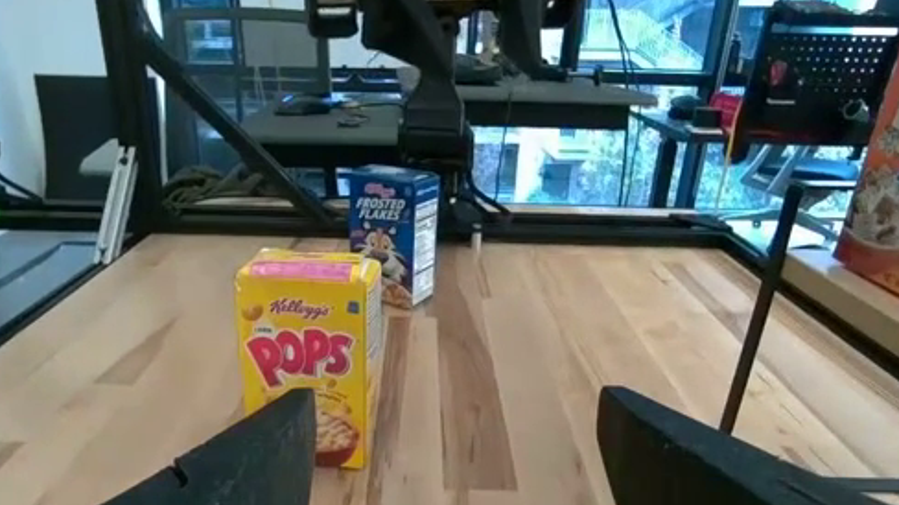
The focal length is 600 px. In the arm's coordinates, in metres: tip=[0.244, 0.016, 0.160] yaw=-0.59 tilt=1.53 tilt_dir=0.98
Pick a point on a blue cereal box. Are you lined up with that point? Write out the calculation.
Blue cereal box: pixel (393, 190)
Going straight down, the gripper lands: below the picture
Error right in the picture ~ -0.024 m
Error up in the picture ~ 0.444 m
Picture right, in the arm's axes = (cos(yaw), sin(yaw)) = (cos(-0.59), sin(-0.59)) = (0.831, -0.556)
Picture up, in the arm's axes = (-sin(yaw), cos(yaw)) = (0.556, 0.831)
Move = error right * picture right + error up * picture up = -0.024 * (0.831, -0.556) + 0.444 * (0.556, 0.831) = (0.227, 0.382) m
Target = tip + move = (0.244, 0.016) + (0.227, 0.382) = (0.471, 0.398) m
Length of the move = sqrt(0.227**2 + 0.382**2) = 0.444 m
Lined up (within 0.02 m)? 0.444 >= 0.02, so no
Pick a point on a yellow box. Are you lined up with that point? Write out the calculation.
Yellow box: pixel (308, 292)
Going straight down, the gripper lands: below the picture
Error right in the picture ~ -0.063 m
Error up in the picture ~ 0.205 m
Picture right, in the arm's axes = (cos(yaw), sin(yaw)) = (cos(-0.59), sin(-0.59)) = (0.831, -0.556)
Picture up, in the arm's axes = (-sin(yaw), cos(yaw)) = (0.556, 0.831)
Move = error right * picture right + error up * picture up = -0.063 * (0.831, -0.556) + 0.205 * (0.556, 0.831) = (0.062, 0.205) m
Target = tip + move = (0.244, 0.016) + (0.062, 0.205) = (0.306, 0.221) m
Length of the move = sqrt(0.062**2 + 0.205**2) = 0.214 m
Lined up (within 0.02 m)? 0.214 >= 0.02, so no
